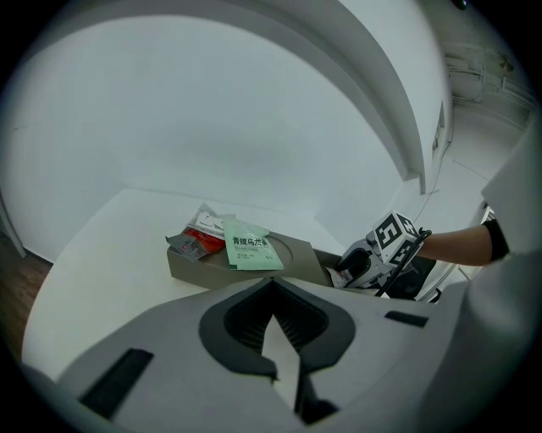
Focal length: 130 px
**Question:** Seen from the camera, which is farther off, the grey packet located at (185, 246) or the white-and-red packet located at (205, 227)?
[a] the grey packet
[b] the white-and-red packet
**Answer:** [b]

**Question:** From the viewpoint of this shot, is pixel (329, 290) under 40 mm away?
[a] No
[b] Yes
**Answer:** [a]

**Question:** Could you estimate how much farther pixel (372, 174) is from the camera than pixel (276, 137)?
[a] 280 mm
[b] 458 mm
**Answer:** [a]

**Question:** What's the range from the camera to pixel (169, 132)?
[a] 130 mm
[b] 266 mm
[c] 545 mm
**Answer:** [b]

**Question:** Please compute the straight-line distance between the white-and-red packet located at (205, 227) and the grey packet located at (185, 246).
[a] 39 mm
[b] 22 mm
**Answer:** [a]

